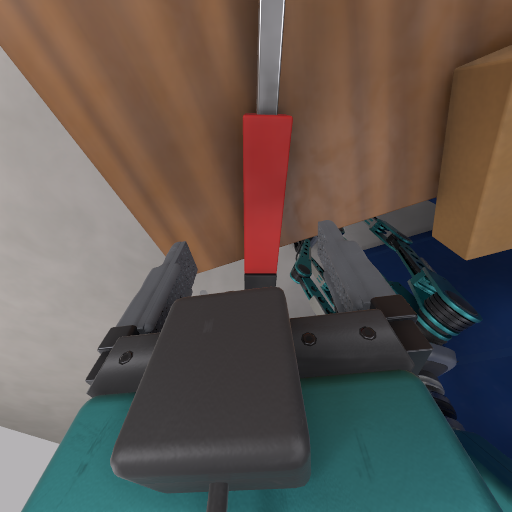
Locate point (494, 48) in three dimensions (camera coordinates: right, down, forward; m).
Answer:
(0.177, -0.154, 0.156)

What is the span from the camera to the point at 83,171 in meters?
1.02

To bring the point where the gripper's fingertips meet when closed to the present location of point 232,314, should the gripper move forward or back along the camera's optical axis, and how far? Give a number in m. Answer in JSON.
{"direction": "back", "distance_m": 0.108}

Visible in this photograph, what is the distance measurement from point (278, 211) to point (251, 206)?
25 mm

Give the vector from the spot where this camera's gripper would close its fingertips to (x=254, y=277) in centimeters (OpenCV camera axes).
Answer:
(0.0, 3.0, 7.2)

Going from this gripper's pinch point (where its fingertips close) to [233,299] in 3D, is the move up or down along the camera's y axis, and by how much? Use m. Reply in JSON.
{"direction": "down", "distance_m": 0.018}

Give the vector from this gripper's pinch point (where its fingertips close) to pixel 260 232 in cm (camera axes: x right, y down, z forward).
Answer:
(0.6, -1.6, 4.4)

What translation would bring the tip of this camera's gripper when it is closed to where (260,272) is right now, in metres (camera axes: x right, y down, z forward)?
(0.007, 0.025, 0.073)

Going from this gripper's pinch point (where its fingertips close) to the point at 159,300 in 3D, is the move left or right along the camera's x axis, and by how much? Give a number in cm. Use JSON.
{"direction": "left", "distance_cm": 4.7}

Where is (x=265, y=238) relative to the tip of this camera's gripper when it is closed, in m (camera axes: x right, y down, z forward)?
(0.011, -0.011, 0.048)

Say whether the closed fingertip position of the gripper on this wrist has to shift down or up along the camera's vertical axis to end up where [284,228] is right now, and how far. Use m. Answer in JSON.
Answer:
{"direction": "up", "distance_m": 0.025}

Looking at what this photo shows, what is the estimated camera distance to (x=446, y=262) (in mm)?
1054

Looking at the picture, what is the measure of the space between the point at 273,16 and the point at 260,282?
0.20 meters

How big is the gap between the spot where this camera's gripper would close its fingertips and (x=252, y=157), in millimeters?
70

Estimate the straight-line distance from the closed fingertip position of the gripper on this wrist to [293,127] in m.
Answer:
0.11

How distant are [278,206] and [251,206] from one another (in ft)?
0.08

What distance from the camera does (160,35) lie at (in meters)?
0.15

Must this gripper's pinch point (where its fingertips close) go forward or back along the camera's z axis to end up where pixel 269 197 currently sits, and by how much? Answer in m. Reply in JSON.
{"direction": "forward", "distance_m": 0.024}

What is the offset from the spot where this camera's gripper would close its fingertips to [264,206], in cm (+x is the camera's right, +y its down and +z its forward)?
(0.9, -3.7, 2.8)

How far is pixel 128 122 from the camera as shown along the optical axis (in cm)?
17.8
